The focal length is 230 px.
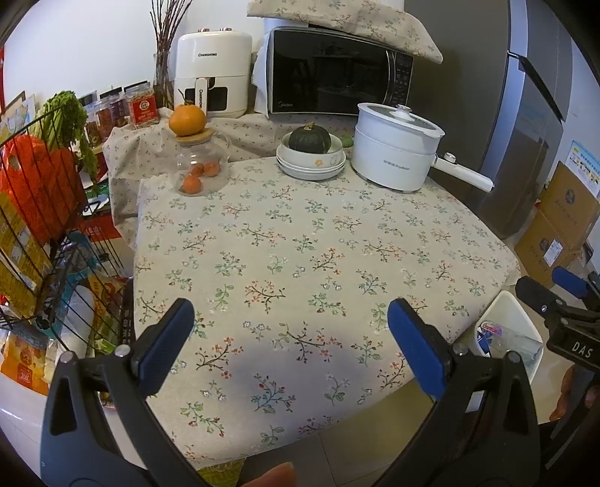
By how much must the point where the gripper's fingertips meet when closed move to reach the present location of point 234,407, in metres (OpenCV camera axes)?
(-0.058, 0.137, 0.051)

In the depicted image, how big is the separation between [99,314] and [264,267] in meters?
0.28

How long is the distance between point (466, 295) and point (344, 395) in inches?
10.14

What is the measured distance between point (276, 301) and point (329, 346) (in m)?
0.09

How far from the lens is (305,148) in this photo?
0.47m

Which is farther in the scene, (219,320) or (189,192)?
(189,192)

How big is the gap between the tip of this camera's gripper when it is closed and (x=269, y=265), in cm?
19.8

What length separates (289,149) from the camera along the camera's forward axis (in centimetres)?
46.7

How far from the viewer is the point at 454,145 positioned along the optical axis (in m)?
0.58

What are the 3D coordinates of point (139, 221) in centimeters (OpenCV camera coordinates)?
(-29.6, -3.2, 37.8)

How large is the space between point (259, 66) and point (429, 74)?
619 mm

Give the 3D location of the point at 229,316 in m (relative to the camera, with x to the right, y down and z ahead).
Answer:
(-0.076, 0.097, 0.262)

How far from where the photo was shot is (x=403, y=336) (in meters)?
0.09

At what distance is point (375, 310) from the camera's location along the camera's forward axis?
0.28 meters

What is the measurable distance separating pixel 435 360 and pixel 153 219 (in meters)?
0.45

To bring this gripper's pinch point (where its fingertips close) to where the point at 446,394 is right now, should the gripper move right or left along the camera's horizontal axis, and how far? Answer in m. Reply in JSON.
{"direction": "right", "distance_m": 0.048}

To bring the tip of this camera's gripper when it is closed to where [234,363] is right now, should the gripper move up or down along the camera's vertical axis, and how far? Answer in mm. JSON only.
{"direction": "down", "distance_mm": 103}

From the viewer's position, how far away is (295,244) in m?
0.36

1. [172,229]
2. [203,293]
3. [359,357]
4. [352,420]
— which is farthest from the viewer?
[172,229]

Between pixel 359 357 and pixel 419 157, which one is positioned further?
pixel 419 157

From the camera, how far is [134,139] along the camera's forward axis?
0.49 metres

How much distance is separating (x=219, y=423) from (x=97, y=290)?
0.865ft

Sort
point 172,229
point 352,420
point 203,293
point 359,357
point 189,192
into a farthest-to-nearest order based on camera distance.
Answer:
point 189,192 → point 172,229 → point 203,293 → point 359,357 → point 352,420

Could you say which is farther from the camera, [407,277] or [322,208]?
[322,208]

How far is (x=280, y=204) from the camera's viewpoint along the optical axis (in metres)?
0.43

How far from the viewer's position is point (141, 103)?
47.7 centimetres

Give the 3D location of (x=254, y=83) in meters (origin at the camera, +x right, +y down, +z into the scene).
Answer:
(-0.105, -0.441, 0.549)
